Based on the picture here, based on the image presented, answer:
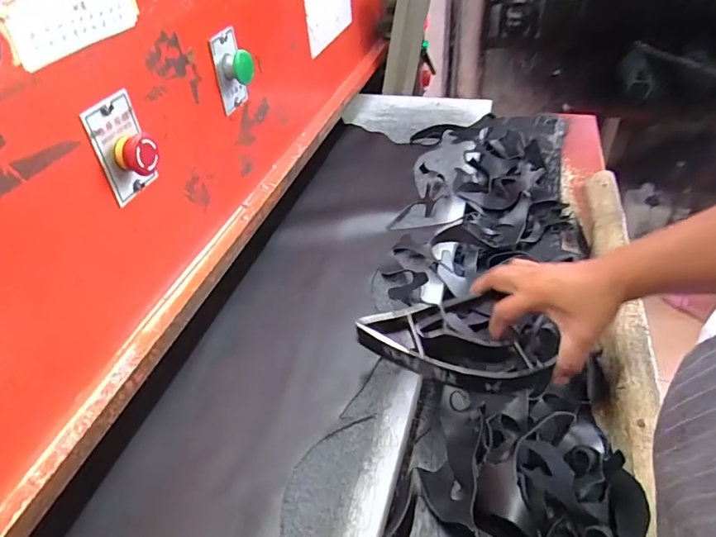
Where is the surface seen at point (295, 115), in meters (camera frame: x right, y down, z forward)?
(-0.155, -0.381, 1.225)

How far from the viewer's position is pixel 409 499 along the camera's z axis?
0.457 m

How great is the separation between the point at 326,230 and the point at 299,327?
7.57 inches

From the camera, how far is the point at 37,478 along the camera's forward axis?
0.388 m

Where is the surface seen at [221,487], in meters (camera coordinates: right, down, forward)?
(-0.124, 0.197, 0.446)

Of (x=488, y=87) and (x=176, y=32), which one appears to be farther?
(x=488, y=87)

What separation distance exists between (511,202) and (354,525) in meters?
0.558

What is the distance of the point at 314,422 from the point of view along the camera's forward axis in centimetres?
49.4

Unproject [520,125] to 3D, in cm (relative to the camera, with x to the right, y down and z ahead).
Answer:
(34.2, -30.0, 103.9)

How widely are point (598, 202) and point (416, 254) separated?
0.982 ft

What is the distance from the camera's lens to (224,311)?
605 mm

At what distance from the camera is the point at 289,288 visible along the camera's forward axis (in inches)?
25.10

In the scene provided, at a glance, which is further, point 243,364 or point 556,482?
point 243,364

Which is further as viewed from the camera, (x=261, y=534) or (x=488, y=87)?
(x=488, y=87)

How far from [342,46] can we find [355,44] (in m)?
0.063

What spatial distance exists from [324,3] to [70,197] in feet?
2.099

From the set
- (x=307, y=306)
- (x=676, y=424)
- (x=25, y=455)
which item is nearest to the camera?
(x=676, y=424)

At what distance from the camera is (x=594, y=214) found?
723 mm

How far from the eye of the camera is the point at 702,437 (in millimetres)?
258

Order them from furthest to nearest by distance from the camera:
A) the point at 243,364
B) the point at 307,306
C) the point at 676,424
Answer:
the point at 307,306, the point at 243,364, the point at 676,424

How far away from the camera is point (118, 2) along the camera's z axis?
0.414 metres

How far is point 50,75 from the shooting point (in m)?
0.363

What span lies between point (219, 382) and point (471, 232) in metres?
0.407
